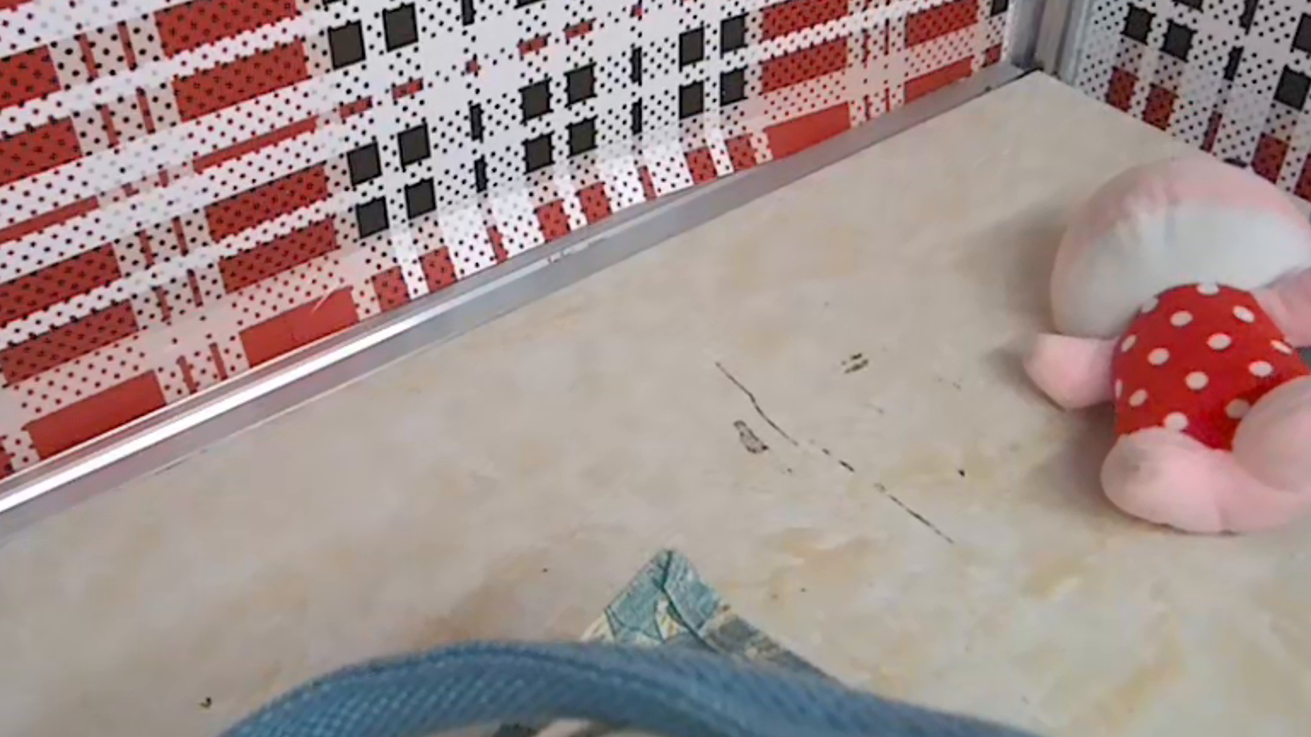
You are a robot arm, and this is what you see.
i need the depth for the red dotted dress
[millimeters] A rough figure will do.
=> In this image, the depth of the red dotted dress is roughly 485 mm.
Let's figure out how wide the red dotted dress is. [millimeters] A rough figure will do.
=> A grasp on the red dotted dress requires a jaw opening of about 73 mm.
